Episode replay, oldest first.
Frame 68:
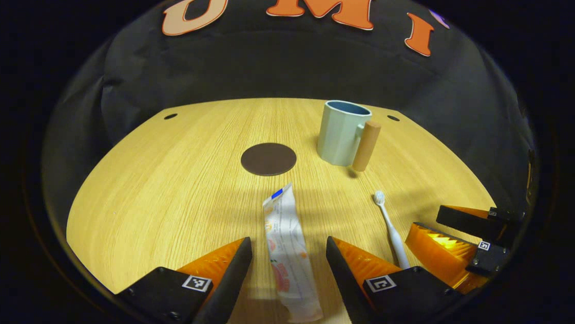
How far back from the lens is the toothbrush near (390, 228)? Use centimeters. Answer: The camera is separated from the toothbrush near (390, 228) by 16.7 cm.
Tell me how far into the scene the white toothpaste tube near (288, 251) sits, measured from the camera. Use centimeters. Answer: The camera is separated from the white toothpaste tube near (288, 251) by 14.2 cm.
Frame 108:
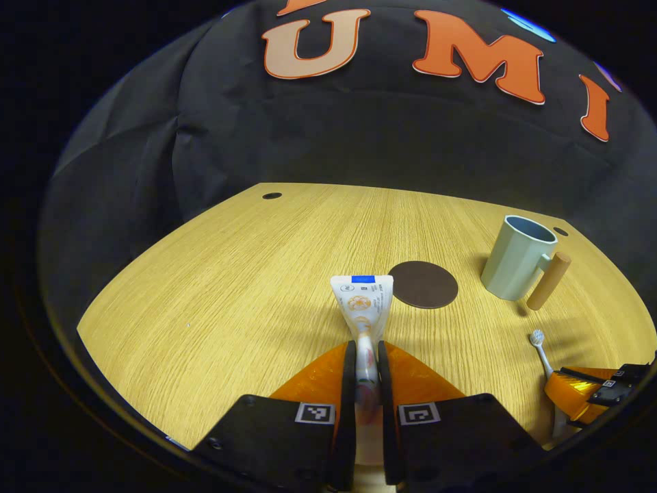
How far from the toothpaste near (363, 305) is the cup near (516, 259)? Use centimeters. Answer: Measured in 3D, the distance from the cup near (516, 259) to the toothpaste near (363, 305) is 19.9 cm.
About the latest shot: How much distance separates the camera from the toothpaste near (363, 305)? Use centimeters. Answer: The camera is separated from the toothpaste near (363, 305) by 15.4 cm.
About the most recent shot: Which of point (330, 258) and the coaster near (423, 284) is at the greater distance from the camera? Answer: Given point (330, 258) and the coaster near (423, 284), the farther one from the lens is point (330, 258).
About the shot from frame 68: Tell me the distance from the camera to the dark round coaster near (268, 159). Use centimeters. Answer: The dark round coaster near (268, 159) appears at a camera distance of 27.9 cm.
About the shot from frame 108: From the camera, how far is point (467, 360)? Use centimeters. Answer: Looking through the camera, point (467, 360) is about 15.5 cm away.
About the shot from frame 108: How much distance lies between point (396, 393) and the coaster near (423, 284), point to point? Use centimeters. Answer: Point (396, 393) and the coaster near (423, 284) sit about 20.0 cm from each other.
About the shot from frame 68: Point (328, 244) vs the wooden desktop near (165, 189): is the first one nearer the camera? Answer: yep
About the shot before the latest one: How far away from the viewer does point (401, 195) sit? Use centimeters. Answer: The depth of point (401, 195) is 22.0 cm.
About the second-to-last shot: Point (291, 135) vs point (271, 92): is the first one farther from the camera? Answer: nope
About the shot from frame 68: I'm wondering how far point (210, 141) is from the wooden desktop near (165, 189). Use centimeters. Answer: Measured in 3D, the distance from the wooden desktop near (165, 189) to point (210, 141) is 15.1 cm.
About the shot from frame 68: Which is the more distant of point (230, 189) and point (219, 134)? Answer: Comparing point (219, 134) and point (230, 189), the more distant object is point (219, 134).
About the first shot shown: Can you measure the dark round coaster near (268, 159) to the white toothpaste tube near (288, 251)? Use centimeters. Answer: As the crow flies, the dark round coaster near (268, 159) to the white toothpaste tube near (288, 251) is 17.7 cm.
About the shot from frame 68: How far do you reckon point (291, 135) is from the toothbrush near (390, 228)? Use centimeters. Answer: The segment joining point (291, 135) and the toothbrush near (390, 228) has a length of 27.5 cm.
